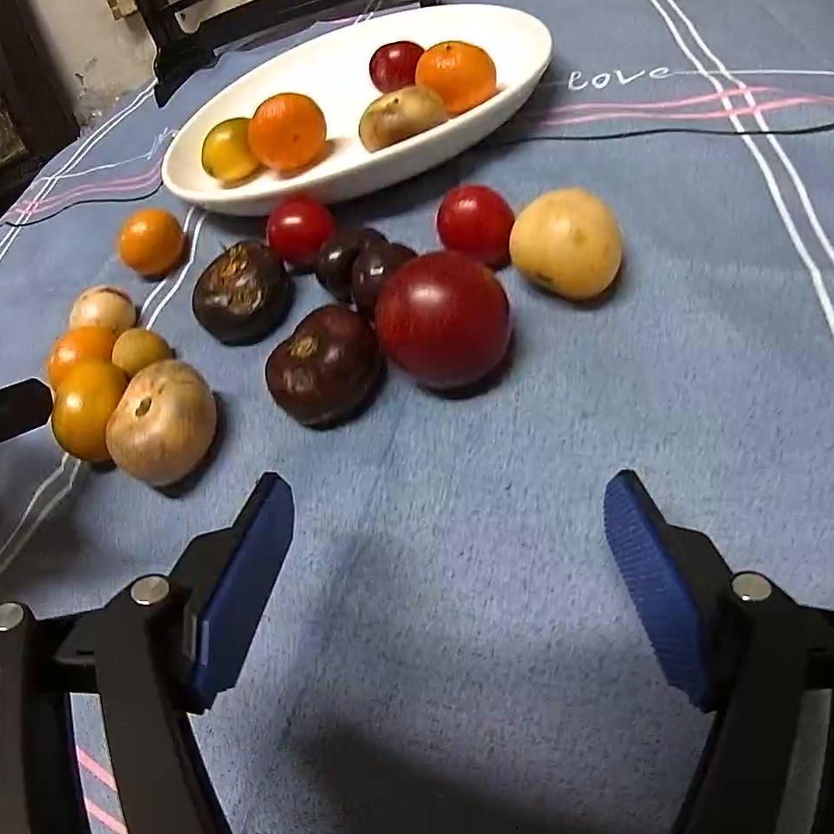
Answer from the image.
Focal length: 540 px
Scanning the picture left to right like English text, which would you reach first, the dark purple fruit at [325, 373] or the tan round fruit at [564, 242]? Return JSON.
Answer:
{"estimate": "the dark purple fruit"}
If you slide a card upward over the picture from the bottom, which of the tan round fruit at [564, 242] or the dark purple fruit at [325, 373] disappears sooner? Return JSON.
Answer:
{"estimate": "the dark purple fruit"}
